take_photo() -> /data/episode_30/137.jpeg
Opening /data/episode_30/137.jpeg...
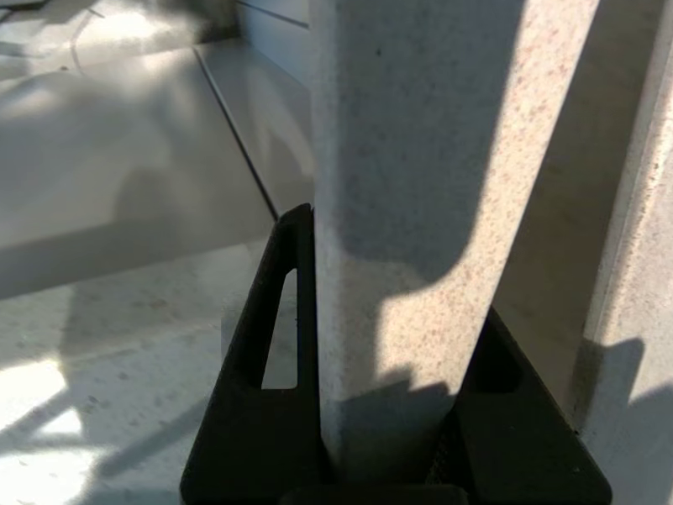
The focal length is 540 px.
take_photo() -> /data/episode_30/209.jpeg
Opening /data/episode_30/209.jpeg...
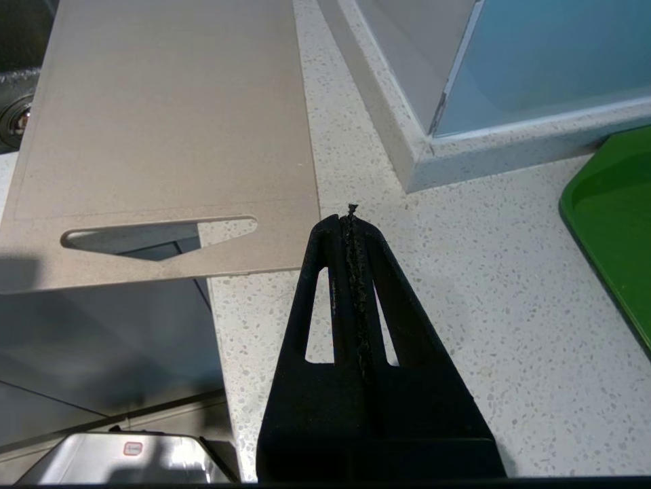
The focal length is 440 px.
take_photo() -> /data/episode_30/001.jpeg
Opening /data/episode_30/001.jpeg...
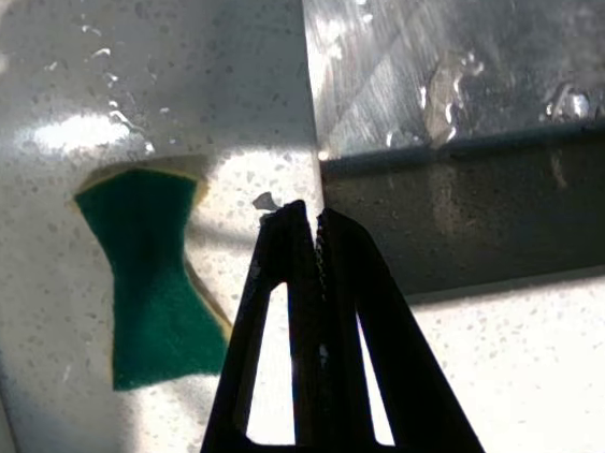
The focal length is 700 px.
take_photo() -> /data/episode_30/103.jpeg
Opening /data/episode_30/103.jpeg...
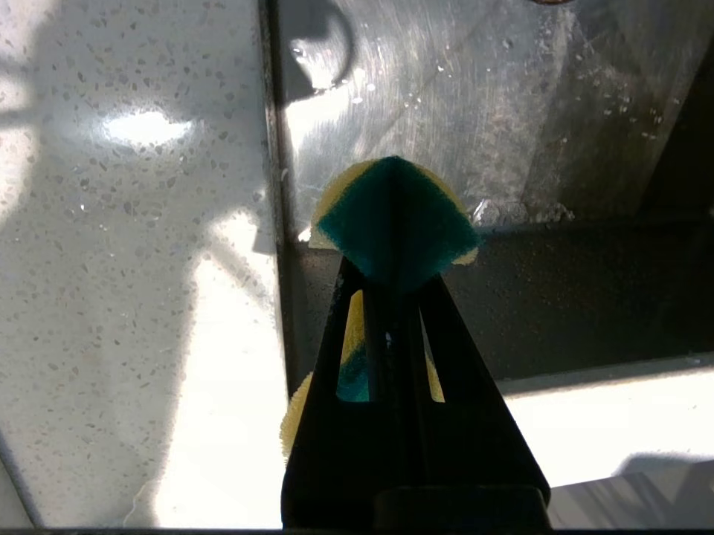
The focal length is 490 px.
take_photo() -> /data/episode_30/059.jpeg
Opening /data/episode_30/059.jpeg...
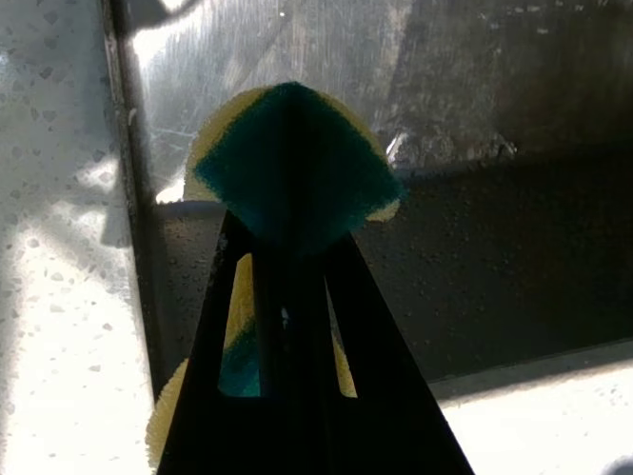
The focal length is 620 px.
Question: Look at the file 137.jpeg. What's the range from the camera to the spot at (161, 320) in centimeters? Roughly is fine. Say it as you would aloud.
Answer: Fourteen centimetres.

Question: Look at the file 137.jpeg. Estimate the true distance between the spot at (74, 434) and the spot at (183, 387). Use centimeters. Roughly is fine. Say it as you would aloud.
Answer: Three centimetres.

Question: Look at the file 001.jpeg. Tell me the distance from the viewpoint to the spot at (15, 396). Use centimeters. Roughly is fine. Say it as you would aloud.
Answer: Thirty-one centimetres.

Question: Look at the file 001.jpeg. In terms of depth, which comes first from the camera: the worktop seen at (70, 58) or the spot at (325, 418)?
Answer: The spot at (325, 418).

